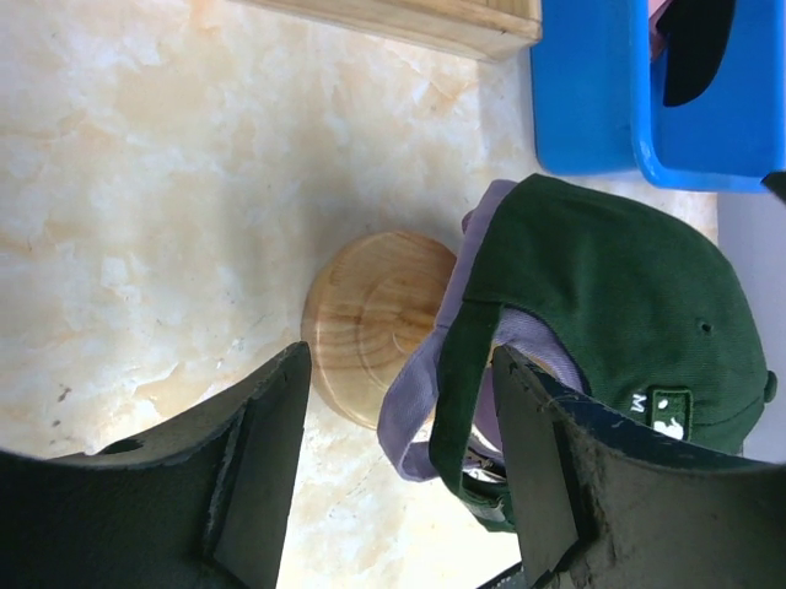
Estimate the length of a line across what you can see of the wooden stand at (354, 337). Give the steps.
Real size ≈ 13.7 cm
Edges: (321, 395), (414, 234)
Apparent size = √((414 - 321)² + (395 - 234)²) = 186 px
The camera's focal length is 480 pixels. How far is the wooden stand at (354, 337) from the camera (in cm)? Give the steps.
Distance = focal length · real size / apparent size = 480 · 13.7 / 186 = 35.4 cm
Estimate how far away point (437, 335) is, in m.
0.176
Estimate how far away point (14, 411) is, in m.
0.247
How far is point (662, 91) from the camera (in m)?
0.586
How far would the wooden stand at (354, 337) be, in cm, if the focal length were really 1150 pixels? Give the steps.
Distance = focal length · real size / apparent size = 1150 · 13.7 / 186 = 84.7 cm
